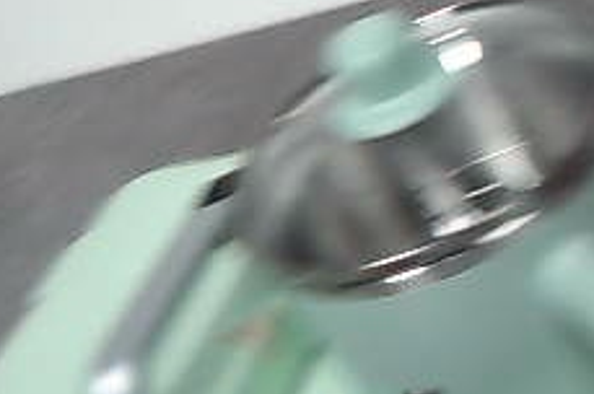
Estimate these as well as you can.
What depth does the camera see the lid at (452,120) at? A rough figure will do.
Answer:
42 centimeters
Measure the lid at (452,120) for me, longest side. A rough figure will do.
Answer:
15 centimeters
